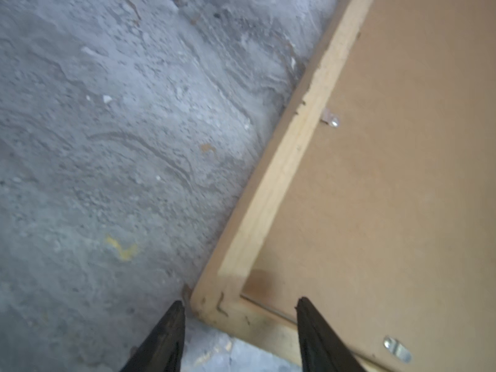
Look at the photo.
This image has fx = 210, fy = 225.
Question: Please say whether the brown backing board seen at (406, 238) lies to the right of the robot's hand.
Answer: yes

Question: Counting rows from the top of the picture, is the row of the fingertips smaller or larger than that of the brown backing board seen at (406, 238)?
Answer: larger

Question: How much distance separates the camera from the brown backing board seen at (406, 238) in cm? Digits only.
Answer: 14.2

